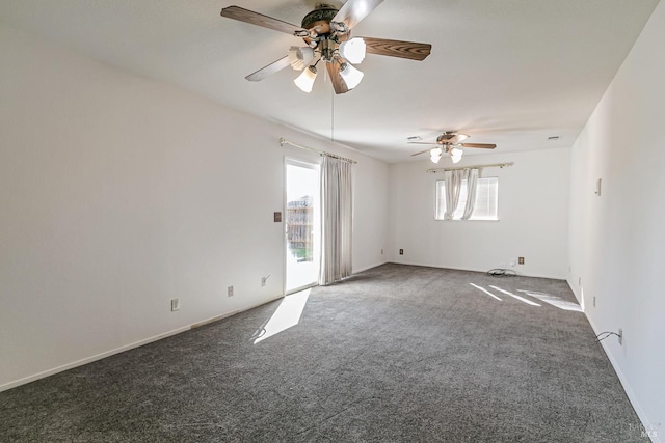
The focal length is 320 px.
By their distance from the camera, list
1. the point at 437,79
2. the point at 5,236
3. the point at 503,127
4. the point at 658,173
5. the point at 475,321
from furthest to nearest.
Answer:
the point at 503,127, the point at 475,321, the point at 437,79, the point at 5,236, the point at 658,173

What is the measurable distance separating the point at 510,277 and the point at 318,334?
4.54 m

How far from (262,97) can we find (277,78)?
0.53 m

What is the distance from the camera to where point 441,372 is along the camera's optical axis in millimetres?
2490

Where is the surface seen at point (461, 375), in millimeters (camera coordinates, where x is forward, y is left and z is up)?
(2457, -987, -1173)

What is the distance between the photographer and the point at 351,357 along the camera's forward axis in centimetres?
275

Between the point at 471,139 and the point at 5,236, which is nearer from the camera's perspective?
the point at 5,236

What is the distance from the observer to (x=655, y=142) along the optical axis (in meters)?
1.85

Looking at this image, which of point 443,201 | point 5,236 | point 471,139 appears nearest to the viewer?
point 5,236

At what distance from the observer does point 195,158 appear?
3469 millimetres

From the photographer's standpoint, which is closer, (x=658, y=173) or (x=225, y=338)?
(x=658, y=173)

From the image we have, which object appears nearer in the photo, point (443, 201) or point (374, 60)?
point (374, 60)

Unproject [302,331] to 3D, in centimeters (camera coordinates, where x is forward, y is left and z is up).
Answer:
(334, 31, -114)

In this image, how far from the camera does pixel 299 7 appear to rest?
1.96 meters

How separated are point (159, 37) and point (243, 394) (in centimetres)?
257

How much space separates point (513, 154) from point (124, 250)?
21.7 ft

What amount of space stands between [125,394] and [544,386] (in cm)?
291

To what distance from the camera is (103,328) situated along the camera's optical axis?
2.71 m

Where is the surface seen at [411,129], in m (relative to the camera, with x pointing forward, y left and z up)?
(4.68, -1.15, 1.34)

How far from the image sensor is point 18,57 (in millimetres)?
2248

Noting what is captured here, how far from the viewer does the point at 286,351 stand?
2.86 meters

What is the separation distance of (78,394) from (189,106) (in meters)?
2.69

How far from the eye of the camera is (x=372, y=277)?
607 cm
